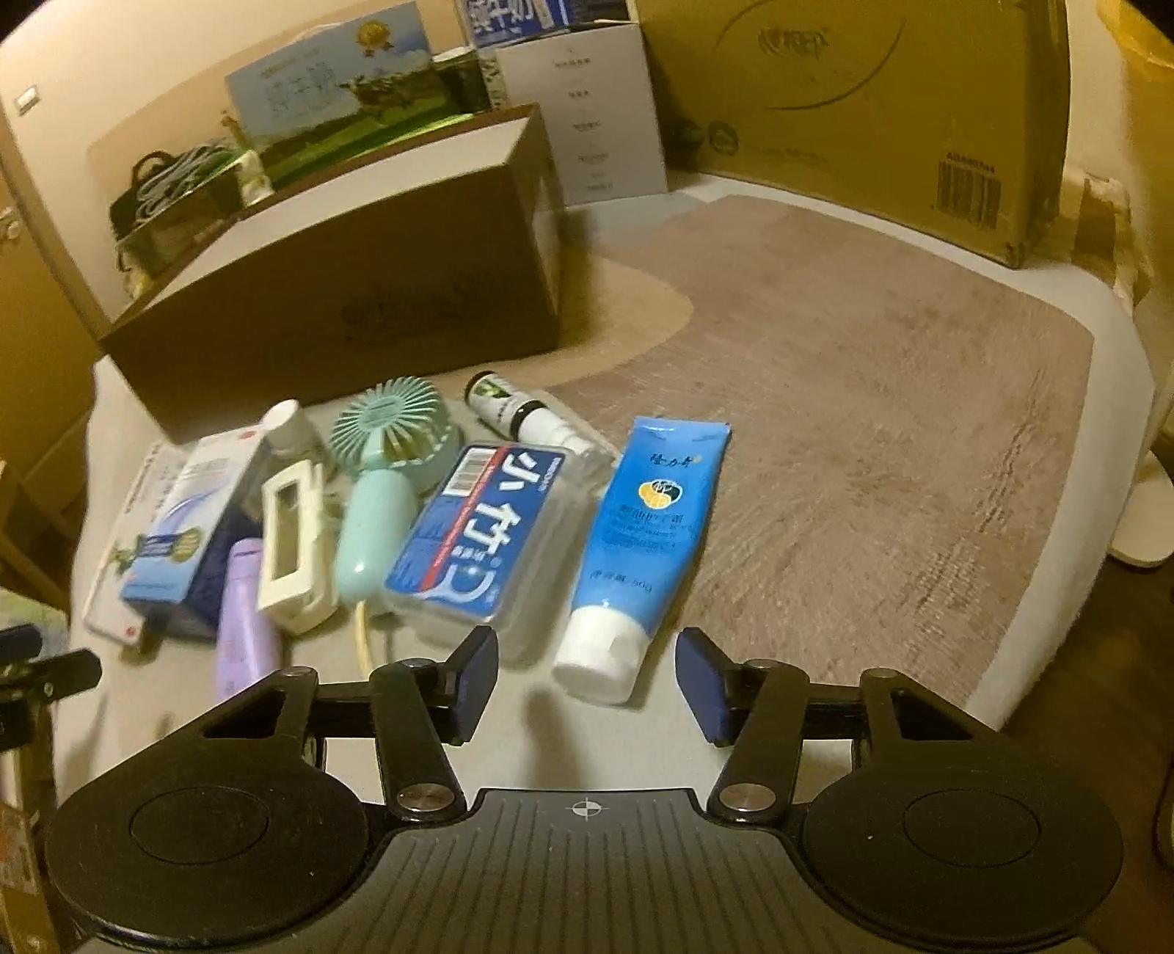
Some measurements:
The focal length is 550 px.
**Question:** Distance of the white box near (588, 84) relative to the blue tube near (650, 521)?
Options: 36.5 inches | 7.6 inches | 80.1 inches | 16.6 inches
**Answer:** 16.6 inches

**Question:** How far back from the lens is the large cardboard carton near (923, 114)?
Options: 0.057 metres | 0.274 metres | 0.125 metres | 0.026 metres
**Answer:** 0.274 metres

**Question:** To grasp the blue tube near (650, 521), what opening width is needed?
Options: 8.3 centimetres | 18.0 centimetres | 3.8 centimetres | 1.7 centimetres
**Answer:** 3.8 centimetres

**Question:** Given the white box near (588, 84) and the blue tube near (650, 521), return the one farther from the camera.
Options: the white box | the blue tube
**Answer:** the white box

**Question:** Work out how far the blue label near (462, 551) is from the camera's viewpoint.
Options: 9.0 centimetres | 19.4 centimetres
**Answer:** 19.4 centimetres

